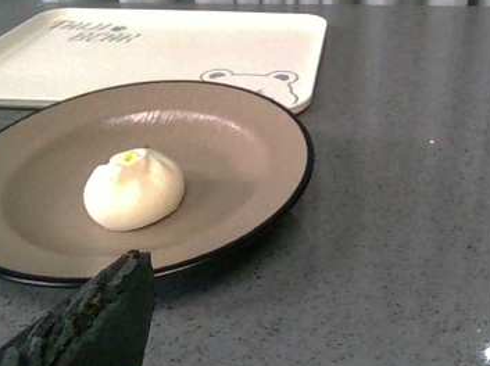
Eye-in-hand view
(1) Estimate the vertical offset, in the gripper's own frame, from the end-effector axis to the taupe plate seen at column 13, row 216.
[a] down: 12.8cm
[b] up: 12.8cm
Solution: a
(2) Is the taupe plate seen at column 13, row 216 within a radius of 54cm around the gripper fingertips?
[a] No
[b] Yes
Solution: b
